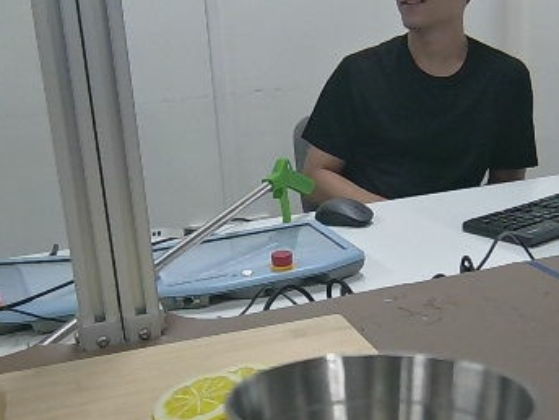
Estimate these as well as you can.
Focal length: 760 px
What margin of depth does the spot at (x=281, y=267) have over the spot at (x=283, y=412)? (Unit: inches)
Around 29.8 in
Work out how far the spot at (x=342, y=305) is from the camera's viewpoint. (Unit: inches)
Around 27.9 in
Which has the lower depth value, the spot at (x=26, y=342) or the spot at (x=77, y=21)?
The spot at (x=77, y=21)
